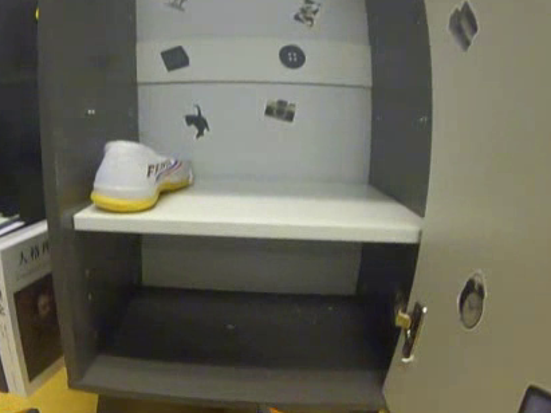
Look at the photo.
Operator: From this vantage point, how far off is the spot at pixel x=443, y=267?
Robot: Maybe 0.346 m.
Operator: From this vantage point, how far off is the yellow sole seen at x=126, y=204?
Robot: Maybe 0.389 m.
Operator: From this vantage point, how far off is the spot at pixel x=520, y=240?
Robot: Maybe 0.240 m.
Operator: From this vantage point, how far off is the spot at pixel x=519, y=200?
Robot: Maybe 0.244 m.
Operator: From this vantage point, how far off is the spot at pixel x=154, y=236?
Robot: Maybe 0.623 m.
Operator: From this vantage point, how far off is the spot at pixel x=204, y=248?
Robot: Maybe 0.631 m.
